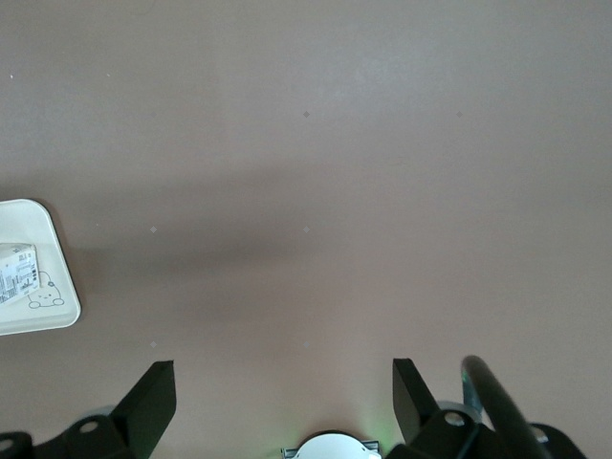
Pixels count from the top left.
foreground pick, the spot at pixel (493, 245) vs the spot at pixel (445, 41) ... The spot at pixel (445, 41).
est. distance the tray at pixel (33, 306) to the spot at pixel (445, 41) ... 75.9 centimeters.
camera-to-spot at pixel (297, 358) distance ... 64.8 centimeters.
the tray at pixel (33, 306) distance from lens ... 60.9 centimeters.
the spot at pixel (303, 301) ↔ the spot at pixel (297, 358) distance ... 11.0 centimeters.
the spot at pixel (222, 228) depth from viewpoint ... 58.0 centimeters.
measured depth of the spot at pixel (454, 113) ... 53.2 centimeters.
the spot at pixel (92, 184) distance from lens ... 55.9 centimeters.
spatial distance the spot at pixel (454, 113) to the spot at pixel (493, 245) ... 21.9 centimeters.
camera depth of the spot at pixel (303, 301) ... 61.6 centimeters.
